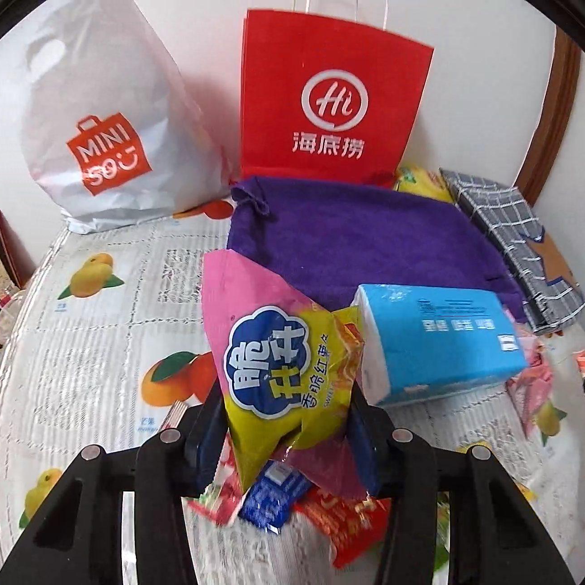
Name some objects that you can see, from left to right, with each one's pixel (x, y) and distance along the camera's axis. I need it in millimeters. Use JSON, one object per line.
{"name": "red snack packet", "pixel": [221, 501], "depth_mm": 134}
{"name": "blue snack packet", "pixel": [267, 504], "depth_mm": 138}
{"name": "purple cloth", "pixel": [326, 240], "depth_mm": 316}
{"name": "red snack packet", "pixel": [352, 526], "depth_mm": 115}
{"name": "yellow snack bag", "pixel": [412, 179], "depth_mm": 383}
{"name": "blue box", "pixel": [422, 343], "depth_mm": 170}

